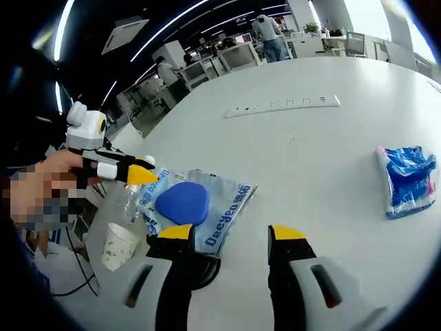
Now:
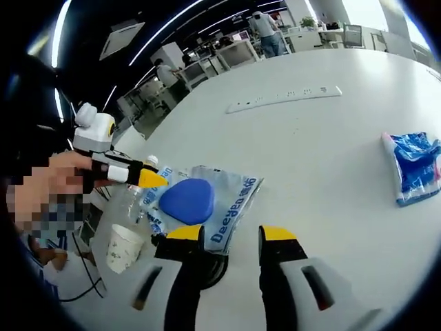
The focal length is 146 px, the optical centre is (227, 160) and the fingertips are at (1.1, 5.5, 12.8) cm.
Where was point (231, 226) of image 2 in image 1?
[224, 231]
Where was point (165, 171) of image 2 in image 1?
[162, 172]
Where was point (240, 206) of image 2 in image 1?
[233, 212]
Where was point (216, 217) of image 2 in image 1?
[210, 221]
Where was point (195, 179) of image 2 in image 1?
[191, 183]
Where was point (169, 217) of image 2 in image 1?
[164, 219]
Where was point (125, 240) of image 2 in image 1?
[121, 239]
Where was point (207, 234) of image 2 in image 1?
[201, 237]
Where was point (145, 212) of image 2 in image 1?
[141, 212]
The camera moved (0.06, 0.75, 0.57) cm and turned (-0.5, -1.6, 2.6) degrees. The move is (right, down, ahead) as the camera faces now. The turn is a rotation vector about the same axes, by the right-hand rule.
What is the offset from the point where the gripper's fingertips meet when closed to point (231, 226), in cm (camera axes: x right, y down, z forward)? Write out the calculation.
In image 1: (224, 231)
Lens distortion: small
Corrected for the turn = (224, 231) rotated by (0.5, 1.6, -2.6) degrees = (231, 229)
Disparity in y = 229 - 226 = 3 px, too small to triangulate
Depth ≈ 12.4 cm
Right of the camera ≈ 0.3 cm
Down from the camera ≈ 6.1 cm
From the fingertips = (right, down, depth) - fingertips = (0.3, 6.1, 12.4) - (1.1, 5.5, 12.8) = (-0.8, 0.6, -0.4) cm
Would the fingertips close on that exact spot? yes
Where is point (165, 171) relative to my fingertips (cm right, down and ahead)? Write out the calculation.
In image 1: (162, 172)
Lens distortion: small
Corrected for the turn = (162, 172) rotated by (0.5, 1.6, -2.6) degrees = (167, 173)
Disparity in x = 167 - 165 = 2 px, too small to triangulate
Depth ≈ 27.3 cm
Right of the camera ≈ -12.5 cm
Down from the camera ≈ 2.2 cm
From the fingertips = (right, down, depth) - fingertips = (-12.5, 2.2, 27.3) - (1.1, 5.5, 12.8) = (-13.6, -3.3, 14.5) cm
Would the fingertips close on that exact spot? no
